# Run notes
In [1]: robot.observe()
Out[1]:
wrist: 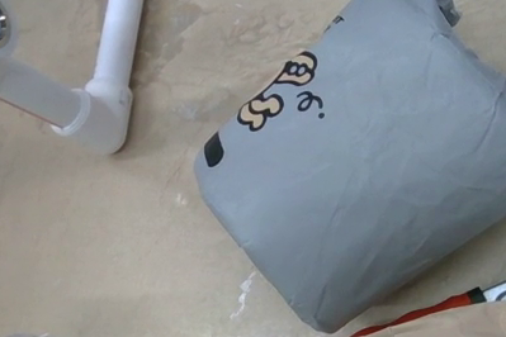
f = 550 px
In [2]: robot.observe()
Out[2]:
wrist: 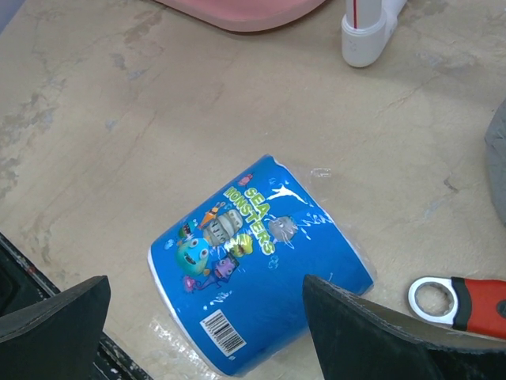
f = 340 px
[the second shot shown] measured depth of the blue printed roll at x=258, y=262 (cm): 18.2
